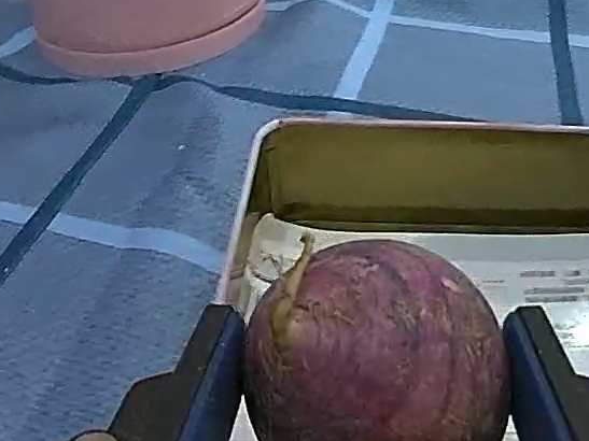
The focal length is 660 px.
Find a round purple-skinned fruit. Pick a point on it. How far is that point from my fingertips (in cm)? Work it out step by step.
Where the fingertips would meet: at (367, 324), depth ≈ 13.1 cm
Round purple-skinned fruit: at (376, 374), depth ≈ 9.2 cm
Forward = object depth - fingertip depth = 9.2 - 13.1 = -3.9 cm
Right of the fingertips ≈ 0.1 cm
Down from the fingertips ≈ -0.3 cm
Distance = √(forward² + right² + down²) = √((-3.9)² + 0.1² + (-0.3)²) = 3.9 cm
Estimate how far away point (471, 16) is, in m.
0.382
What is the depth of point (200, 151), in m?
0.269
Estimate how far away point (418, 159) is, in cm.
22.0
